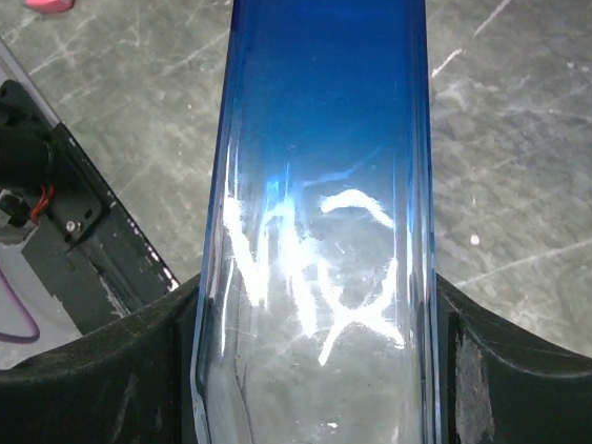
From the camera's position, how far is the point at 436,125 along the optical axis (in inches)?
13.80

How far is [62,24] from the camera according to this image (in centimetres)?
51.2

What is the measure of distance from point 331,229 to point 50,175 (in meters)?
0.45

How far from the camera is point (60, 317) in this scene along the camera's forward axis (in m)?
0.49

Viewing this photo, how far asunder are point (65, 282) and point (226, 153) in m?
0.43

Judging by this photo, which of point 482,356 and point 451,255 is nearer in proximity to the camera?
point 482,356

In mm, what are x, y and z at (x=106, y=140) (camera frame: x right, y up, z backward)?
(-190, 82, -481)

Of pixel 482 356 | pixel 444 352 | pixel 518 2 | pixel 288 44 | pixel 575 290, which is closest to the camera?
pixel 482 356

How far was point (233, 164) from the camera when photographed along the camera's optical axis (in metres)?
0.12

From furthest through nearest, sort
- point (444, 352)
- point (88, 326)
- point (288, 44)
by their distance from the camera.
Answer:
point (88, 326) → point (288, 44) → point (444, 352)

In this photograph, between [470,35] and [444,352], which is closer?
[444,352]

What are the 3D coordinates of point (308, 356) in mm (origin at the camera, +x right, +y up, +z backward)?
(3, -32, -110)

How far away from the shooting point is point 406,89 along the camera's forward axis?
12.5 cm

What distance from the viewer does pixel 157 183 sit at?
45.5cm

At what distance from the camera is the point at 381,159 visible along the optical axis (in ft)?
0.39

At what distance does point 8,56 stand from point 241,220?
1.805 feet

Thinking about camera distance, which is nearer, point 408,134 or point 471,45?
point 408,134

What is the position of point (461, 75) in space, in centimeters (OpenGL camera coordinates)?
(12.9, 11.5, -34.5)

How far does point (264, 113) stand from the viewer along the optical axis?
0.422 feet

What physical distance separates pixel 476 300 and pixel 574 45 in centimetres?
20.1

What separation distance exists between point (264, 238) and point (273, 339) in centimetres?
2.5

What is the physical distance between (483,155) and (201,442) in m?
0.30

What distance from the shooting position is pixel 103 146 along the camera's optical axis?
1.584 ft
